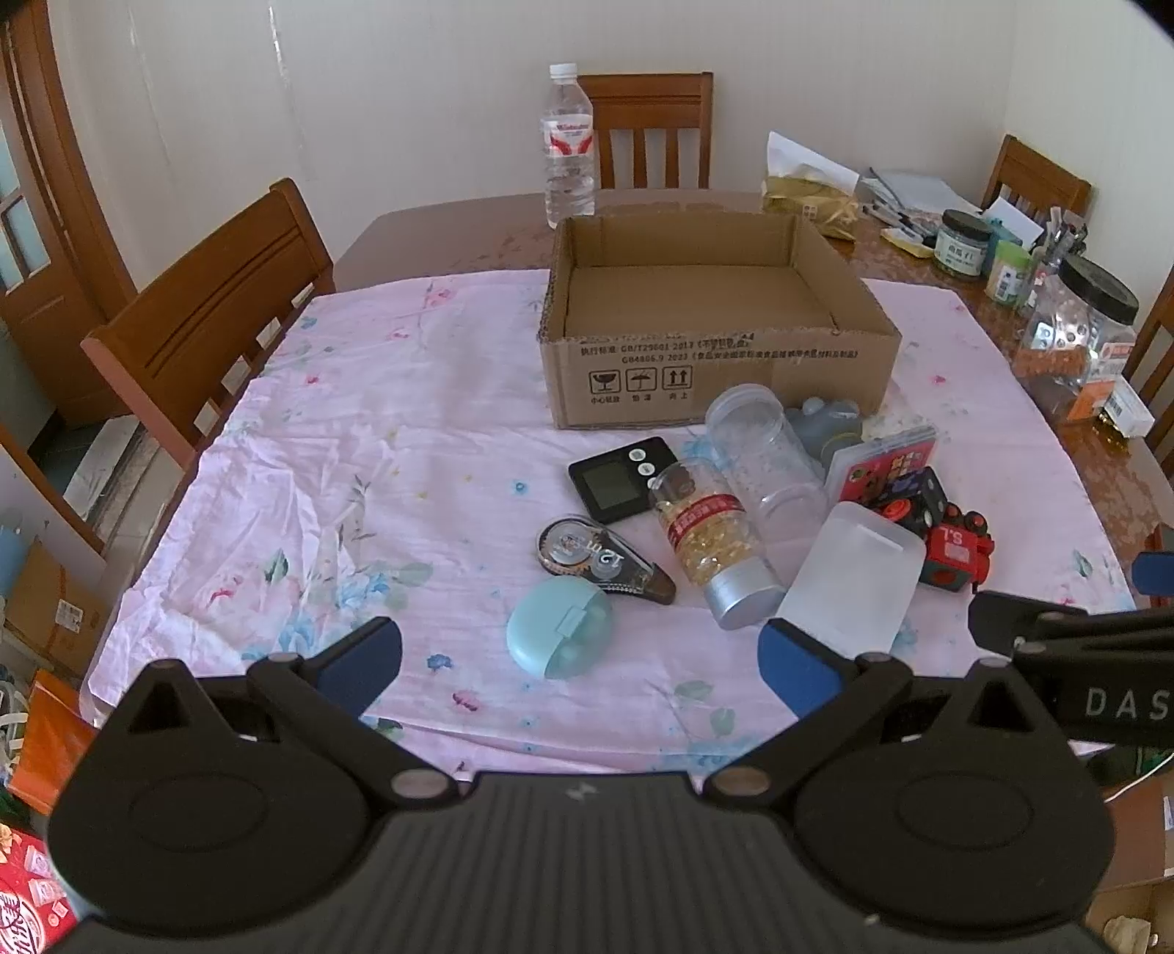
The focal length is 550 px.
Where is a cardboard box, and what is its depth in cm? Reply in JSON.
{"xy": [666, 310], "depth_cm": 46.6}
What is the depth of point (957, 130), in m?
1.021
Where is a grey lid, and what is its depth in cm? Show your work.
Location: (743, 594)
Edge pixels: (711, 611), (776, 578)
Apparent size = sqrt((776 - 711)**2 + (611 - 578)**2) = 73 px
Actual size ~ 3.6 cm
Depth = focal length * actual size / apparent size = 550 * 3.6 / 73 = 27.1 cm
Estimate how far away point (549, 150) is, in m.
0.554
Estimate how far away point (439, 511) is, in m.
0.346
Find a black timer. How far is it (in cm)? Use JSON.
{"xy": [613, 481], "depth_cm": 34.6}
